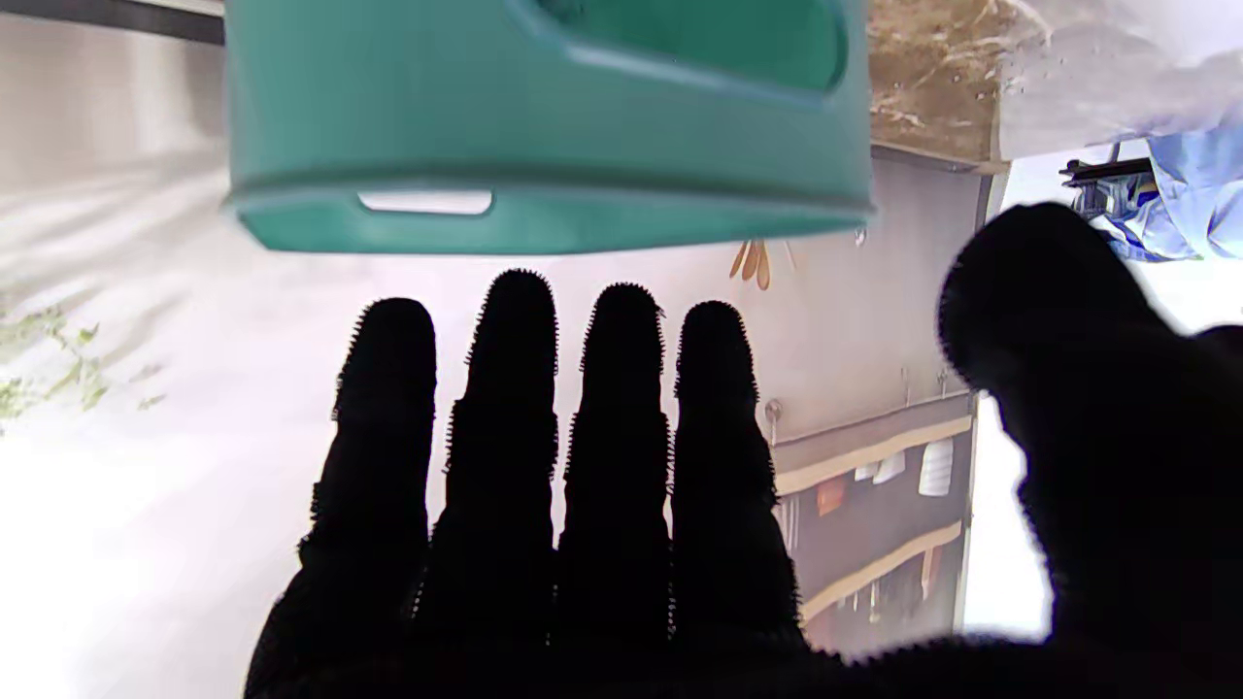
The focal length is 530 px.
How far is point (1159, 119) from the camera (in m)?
0.524
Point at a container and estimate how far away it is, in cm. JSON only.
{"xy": [543, 117], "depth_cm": 8.4}
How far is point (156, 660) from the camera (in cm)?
38.6
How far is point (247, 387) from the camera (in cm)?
40.4
